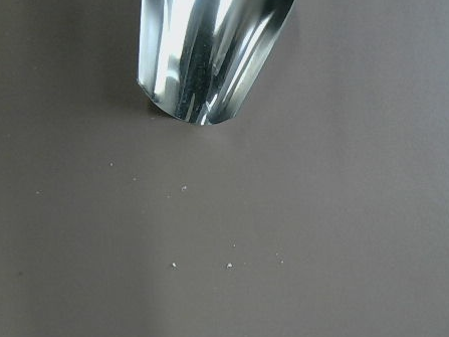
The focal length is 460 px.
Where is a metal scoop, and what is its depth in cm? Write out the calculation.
Position in the image: (215, 4)
Edges: (141, 31), (276, 38)
Span in the image = √((276 − 141)² + (38 − 31)²) = 135 px
True span ≈ 8.6 cm
Distance from the camera = focal length × true span / span in the image = 460 × 8.6 / 135 = 29.3 cm
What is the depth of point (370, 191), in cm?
33.6
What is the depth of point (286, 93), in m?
0.329
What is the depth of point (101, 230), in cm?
32.5
